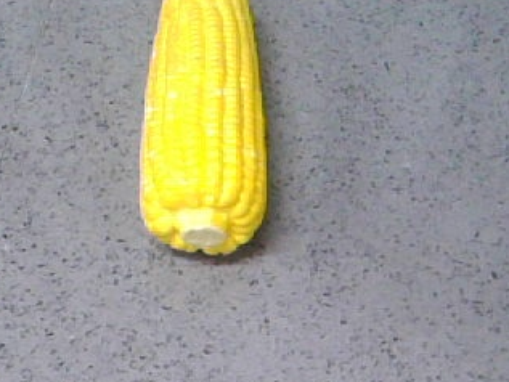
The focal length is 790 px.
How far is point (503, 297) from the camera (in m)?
0.319
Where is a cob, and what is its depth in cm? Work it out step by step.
Pixel: (204, 148)
Edge pixels: (145, 100), (260, 100)
Span in the image = 260 - 145 = 115 px
Actual span ~ 4.8 cm
Depth = focal length * actual span / span in the image = 790 * 4.8 / 115 = 33.0 cm
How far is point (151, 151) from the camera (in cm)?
31.2
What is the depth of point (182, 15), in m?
0.353
